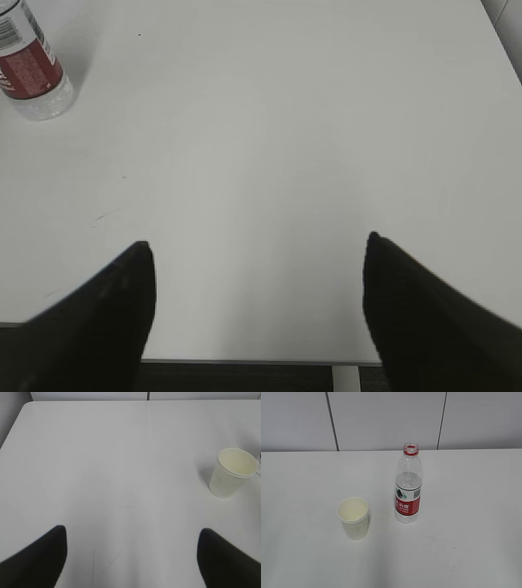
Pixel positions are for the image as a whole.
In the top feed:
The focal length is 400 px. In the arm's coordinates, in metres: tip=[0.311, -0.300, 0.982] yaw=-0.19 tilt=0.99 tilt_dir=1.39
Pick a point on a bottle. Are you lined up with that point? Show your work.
Bottle: pixel (32, 69)
Spot straight below the gripper: (259, 364)
Gap right in the image ≈ -0.212 m
Gap up in the image ≈ 0.253 m
Image right, in the arm's axes = (cos(yaw), sin(yaw)) = (cos(-0.19), sin(-0.19)) = (0.982, -0.189)
Image up, in the arm's axes = (-sin(yaw), cos(yaw)) = (0.189, 0.982)
Move = gap right × image right + gap up × image up = -0.212 × (0.982, -0.189) + 0.253 × (0.189, 0.982) = (-0.160, 0.289) m
Target = tip + move = (0.311, -0.300) + (-0.160, 0.289) = (0.151, -0.011) m
Distance to move = √((-0.160)² + 0.289²) = 0.330 m
Lined up (within 0.02 m)? 0.330 ≥ 0.02, so no
